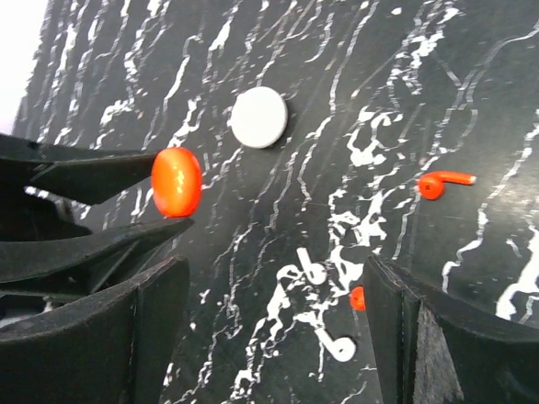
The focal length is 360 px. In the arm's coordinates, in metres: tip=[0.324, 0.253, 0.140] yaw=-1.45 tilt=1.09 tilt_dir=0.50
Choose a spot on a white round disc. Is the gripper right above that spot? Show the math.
White round disc: at (260, 112)
Where the gripper would land: (380, 258)
Offset right in the picture ≈ -0.090 m
Offset up in the picture ≈ 0.118 m
Picture right, in the arm's axes = (cos(yaw), sin(yaw)) = (cos(-1.45), sin(-1.45)) = (0.121, -0.993)
Picture up, in the arm's axes = (-sin(yaw), cos(yaw)) = (0.993, 0.121)
Move = offset right × picture right + offset up × picture up = -0.090 × (0.121, -0.993) + 0.118 × (0.993, 0.121) = (0.106, 0.104) m
Target = tip + move = (0.324, 0.253) + (0.106, 0.104) = (0.430, 0.357) m
Distance to move = √(0.106² + 0.104²) = 0.148 m
Lined up (within 0.02 m)? 0.148 ≥ 0.02, so no
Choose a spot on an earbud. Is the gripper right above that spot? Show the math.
Earbud: at (430, 184)
Where the gripper would land: (380, 258)
Offset right in the picture ≈ 0.038 m
Offset up in the picture ≈ 0.046 m
Picture right, in the arm's axes = (cos(yaw), sin(yaw)) = (cos(-1.45), sin(-1.45)) = (0.121, -0.993)
Picture up, in the arm's axes = (-sin(yaw), cos(yaw)) = (0.993, 0.121)
Move = offset right × picture right + offset up × picture up = 0.038 × (0.121, -0.993) + 0.046 × (0.993, 0.121) = (0.050, -0.032) m
Target = tip + move = (0.324, 0.253) + (0.050, -0.032) = (0.374, 0.221) m
Distance to move = √(0.050² + (-0.032)²) = 0.059 m
Lined up (within 0.02 m)? 0.059 ≥ 0.02, so no
